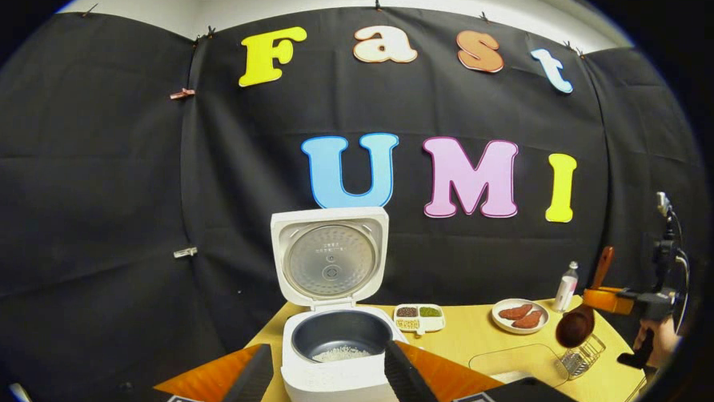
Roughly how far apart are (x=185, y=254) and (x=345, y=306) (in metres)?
0.675

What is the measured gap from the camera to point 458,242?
2.726 feet

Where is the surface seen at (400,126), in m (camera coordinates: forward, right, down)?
(0.836, 0.154, -0.291)

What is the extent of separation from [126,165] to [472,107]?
1181 mm

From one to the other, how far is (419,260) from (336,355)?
49.1 centimetres

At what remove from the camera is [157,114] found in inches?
27.58

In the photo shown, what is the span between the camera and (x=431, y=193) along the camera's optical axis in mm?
845

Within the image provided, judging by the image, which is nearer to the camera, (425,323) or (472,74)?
(425,323)

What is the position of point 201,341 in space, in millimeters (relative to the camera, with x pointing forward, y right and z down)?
(774, -644, 663)

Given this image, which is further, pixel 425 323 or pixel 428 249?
pixel 428 249

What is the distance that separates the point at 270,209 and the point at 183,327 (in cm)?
65.5

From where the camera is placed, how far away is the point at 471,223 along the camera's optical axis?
81.9 cm

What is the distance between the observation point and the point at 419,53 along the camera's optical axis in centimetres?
78.7

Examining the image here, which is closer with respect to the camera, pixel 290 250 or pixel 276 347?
pixel 290 250

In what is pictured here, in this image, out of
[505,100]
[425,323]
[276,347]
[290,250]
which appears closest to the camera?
[290,250]

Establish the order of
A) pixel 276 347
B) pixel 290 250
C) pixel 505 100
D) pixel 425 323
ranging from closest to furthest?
1. pixel 290 250
2. pixel 276 347
3. pixel 425 323
4. pixel 505 100

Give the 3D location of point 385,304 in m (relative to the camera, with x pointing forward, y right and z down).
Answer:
(0.878, 0.116, 0.432)

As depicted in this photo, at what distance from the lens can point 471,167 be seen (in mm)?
815

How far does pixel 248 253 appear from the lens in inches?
35.65

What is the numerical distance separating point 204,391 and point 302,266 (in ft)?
1.510

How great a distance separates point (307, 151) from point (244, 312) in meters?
0.794

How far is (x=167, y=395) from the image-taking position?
4.7 cm

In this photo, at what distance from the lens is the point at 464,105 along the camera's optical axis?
77.9 centimetres
